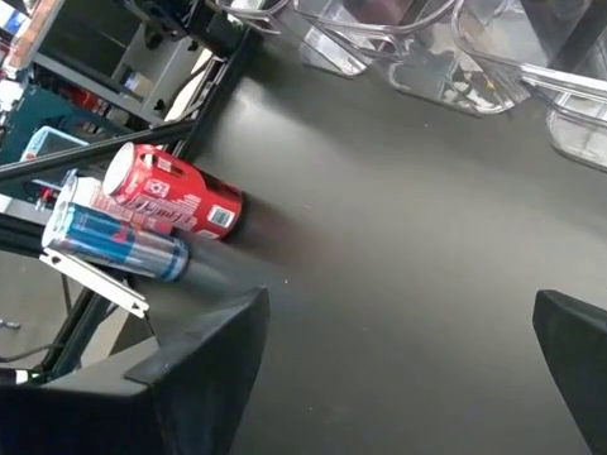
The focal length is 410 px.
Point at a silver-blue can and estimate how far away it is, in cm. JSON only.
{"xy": [118, 240], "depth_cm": 43.8}
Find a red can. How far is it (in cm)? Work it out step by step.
Location: (175, 191)
Edge pixels: (161, 221), (190, 164)
Span in pixels = sqrt((190 - 161)^2 + (221 - 164)^2) = 64 px
Physical span ≈ 6.2 cm
Depth = focal length * physical span / span in pixels = 410 * 6.2 / 64 = 39.7 cm
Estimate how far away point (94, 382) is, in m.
0.057
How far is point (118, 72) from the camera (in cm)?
257.6
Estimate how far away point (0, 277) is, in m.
3.911
